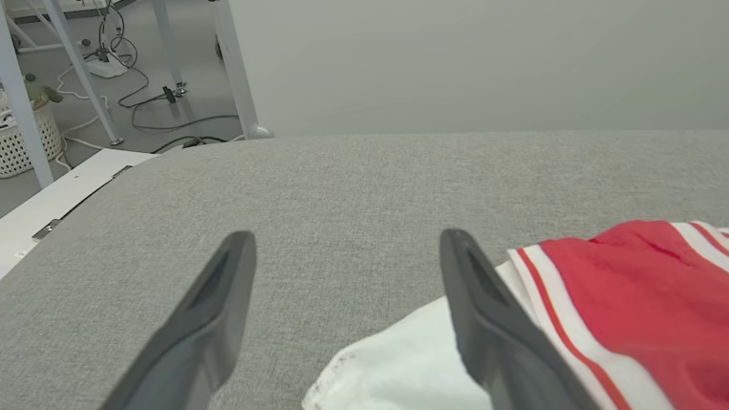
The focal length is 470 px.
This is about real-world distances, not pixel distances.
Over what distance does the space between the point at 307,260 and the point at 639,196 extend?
19.3 centimetres

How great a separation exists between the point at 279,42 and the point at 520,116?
1.045 ft

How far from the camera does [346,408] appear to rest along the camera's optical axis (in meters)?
0.18

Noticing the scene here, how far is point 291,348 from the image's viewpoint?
21.1 centimetres

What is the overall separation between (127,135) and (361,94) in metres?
0.95

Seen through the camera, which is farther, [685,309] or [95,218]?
[95,218]

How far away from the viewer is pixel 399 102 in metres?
0.61

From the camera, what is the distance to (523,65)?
1.823 feet

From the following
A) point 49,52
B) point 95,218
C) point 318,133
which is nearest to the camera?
point 95,218

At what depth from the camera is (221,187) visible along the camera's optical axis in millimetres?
340

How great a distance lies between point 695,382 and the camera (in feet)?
0.49

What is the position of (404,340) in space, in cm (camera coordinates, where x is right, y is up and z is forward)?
(1.6, -5.6, 19.3)

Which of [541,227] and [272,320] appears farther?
[541,227]

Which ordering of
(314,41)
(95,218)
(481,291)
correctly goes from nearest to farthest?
(481,291)
(95,218)
(314,41)

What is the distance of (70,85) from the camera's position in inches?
66.30

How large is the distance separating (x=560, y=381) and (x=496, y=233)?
19.8cm

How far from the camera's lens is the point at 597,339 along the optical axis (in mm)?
191

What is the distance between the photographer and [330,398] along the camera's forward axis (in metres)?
0.18

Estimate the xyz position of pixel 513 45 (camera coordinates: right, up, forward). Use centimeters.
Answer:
(16.8, 18.2, 54.5)

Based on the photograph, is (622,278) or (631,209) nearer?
(622,278)

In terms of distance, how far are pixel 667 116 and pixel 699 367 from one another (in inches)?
19.51

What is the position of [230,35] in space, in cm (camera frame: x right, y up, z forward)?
(-17.7, 22.5, 60.7)
